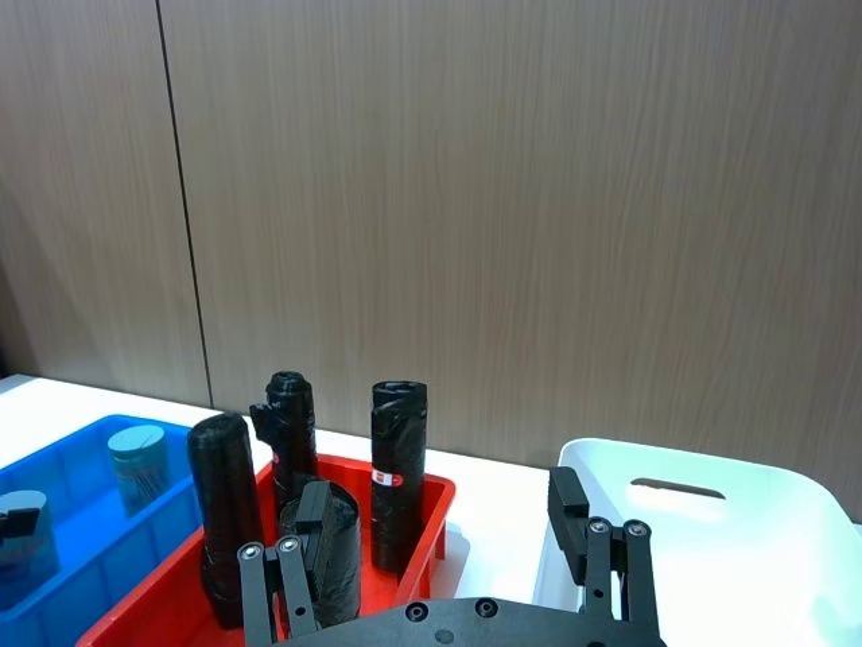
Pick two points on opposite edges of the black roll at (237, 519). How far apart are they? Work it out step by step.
Physical size ≈ 3.9 cm
Edges: (203, 523), (259, 517)
Size in the image = sqrt((259 - 203)^2 + (523 - 517)^2) = 56 px
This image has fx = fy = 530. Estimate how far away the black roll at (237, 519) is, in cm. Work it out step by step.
Distance from the camera = focal length * physical size / size in the image = 530 * 3.9 / 56 = 36.9 cm
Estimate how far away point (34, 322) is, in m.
0.804
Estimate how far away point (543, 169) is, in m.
0.524
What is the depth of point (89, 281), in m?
0.746
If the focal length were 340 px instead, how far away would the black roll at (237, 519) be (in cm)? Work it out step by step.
Distance from the camera = focal length * physical size / size in the image = 340 * 3.9 / 56 = 23.7 cm
